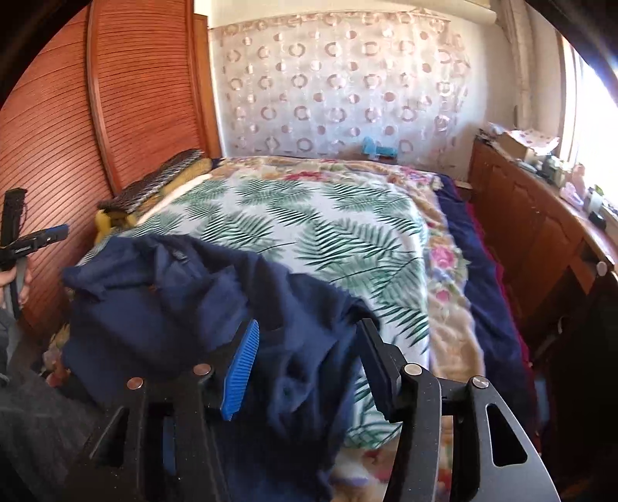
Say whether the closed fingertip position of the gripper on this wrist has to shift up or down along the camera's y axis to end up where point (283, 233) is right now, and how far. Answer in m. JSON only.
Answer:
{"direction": "up", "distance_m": 0.089}

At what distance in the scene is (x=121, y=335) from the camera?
0.791ft

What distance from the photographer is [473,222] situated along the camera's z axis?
893 mm

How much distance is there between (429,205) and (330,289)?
958 millimetres

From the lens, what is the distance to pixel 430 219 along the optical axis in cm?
91.1

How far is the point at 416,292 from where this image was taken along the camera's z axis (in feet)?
0.961

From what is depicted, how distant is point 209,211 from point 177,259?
191mm

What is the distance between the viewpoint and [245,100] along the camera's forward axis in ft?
5.999

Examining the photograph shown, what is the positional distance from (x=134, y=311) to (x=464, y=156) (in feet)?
7.774

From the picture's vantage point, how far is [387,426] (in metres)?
0.172

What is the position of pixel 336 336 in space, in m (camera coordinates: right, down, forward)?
(0.027, 0.070, 0.225)

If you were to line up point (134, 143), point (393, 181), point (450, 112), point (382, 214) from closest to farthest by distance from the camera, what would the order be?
point (382, 214)
point (134, 143)
point (393, 181)
point (450, 112)

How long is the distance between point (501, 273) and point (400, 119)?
5.221 feet

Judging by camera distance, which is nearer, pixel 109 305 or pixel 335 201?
pixel 109 305

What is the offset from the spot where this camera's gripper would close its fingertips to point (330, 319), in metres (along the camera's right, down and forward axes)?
(0.021, 0.018, 0.104)

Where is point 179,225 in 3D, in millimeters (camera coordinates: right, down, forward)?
(-269, -82, 450)

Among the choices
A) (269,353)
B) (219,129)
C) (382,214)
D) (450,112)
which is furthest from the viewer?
(219,129)

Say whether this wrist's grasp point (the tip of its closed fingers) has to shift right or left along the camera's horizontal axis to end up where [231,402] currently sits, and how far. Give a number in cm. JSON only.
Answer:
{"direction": "left", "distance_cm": 2.7}

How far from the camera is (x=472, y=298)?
1.929ft

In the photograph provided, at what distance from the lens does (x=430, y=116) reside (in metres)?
1.528

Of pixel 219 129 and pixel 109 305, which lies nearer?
pixel 109 305

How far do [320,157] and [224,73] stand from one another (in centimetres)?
130.7

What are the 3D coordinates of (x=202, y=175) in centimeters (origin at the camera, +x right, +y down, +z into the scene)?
(-29.7, -24.9, 59.9)

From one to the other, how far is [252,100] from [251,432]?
2401 millimetres

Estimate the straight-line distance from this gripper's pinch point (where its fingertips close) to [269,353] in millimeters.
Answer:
88

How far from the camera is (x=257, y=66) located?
1.577 metres

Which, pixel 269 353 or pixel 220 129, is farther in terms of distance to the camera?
pixel 220 129
